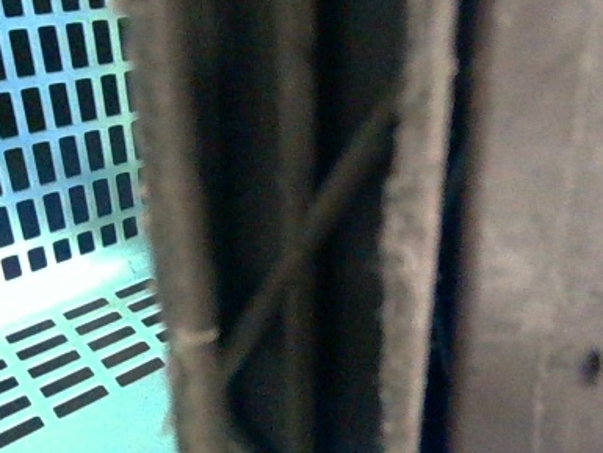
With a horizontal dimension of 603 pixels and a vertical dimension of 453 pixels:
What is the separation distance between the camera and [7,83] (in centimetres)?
27.4

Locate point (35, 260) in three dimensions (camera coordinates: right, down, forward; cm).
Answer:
(-13.1, 1.7, 30.7)

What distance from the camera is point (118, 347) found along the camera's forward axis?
0.299 m

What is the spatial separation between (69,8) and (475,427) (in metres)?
0.286

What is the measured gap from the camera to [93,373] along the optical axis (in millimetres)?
282

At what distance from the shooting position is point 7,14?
10.44 inches

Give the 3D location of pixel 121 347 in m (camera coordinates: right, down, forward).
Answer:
(-0.086, 0.058, 0.300)

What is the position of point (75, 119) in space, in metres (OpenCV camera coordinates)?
(-0.108, -0.051, 0.301)

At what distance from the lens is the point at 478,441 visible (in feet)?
0.153

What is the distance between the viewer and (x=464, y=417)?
0.046 m

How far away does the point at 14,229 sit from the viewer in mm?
295

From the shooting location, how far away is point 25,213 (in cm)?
29.6

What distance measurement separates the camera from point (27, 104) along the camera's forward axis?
0.926 feet
